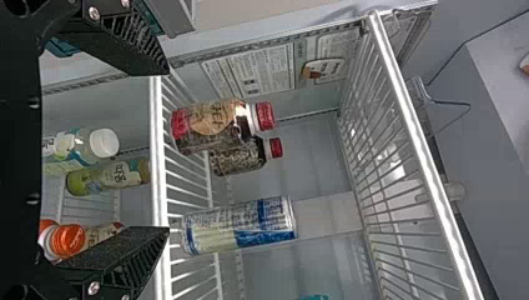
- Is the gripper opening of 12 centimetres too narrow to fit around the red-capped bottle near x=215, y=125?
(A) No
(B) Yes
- (A)
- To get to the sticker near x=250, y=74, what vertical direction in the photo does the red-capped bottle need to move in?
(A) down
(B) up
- (B)
